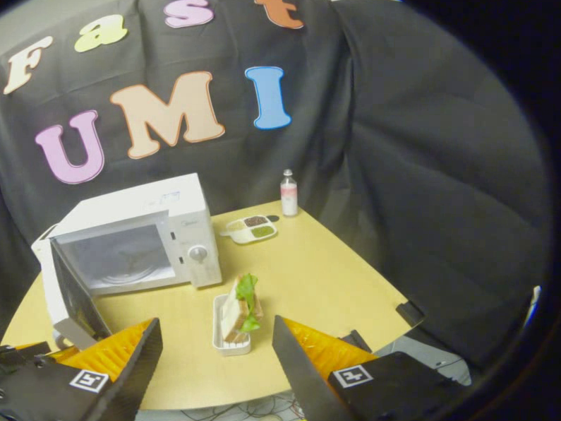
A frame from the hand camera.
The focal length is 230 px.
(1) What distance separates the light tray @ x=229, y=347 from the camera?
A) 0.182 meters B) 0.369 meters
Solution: B
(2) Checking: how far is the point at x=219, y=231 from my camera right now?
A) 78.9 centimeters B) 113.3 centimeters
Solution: A
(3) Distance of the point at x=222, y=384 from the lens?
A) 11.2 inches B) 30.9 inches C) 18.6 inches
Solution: A
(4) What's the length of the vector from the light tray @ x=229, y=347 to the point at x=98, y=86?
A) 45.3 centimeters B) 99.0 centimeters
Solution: B
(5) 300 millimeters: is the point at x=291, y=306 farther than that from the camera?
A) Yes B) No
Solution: A
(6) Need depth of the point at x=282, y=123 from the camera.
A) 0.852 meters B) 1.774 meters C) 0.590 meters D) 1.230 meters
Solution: A
